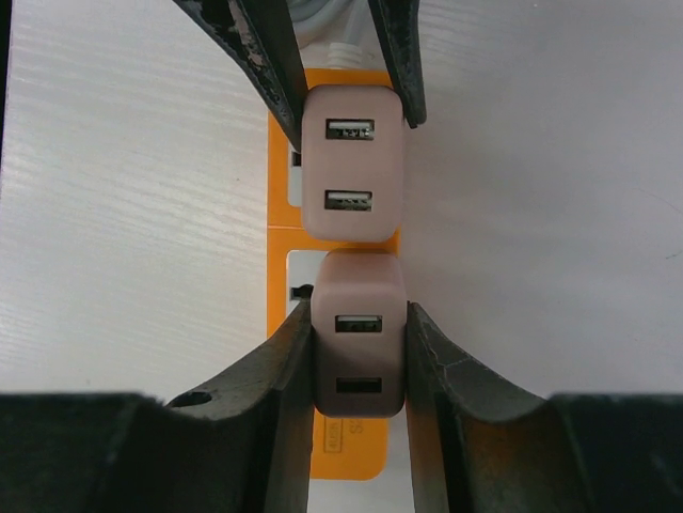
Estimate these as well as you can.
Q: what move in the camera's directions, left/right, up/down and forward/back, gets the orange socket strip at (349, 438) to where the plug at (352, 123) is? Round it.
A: 0cm to the right, 10cm up and 6cm back.
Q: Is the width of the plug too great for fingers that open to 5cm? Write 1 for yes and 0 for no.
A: 0
